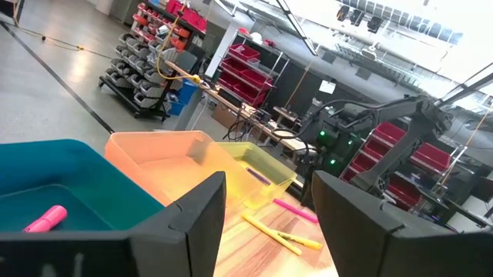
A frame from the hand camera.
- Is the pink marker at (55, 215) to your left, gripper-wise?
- Yep
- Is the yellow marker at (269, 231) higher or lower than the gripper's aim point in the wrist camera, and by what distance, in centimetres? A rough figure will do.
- Down 28 cm
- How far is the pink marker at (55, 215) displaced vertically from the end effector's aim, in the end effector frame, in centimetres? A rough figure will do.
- Down 11 cm
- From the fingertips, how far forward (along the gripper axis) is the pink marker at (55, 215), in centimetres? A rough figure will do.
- ~13 cm
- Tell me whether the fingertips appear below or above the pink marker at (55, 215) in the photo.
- Above
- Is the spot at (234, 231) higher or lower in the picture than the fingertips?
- Lower
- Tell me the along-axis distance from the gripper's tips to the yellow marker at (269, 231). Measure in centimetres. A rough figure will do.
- ~31 cm
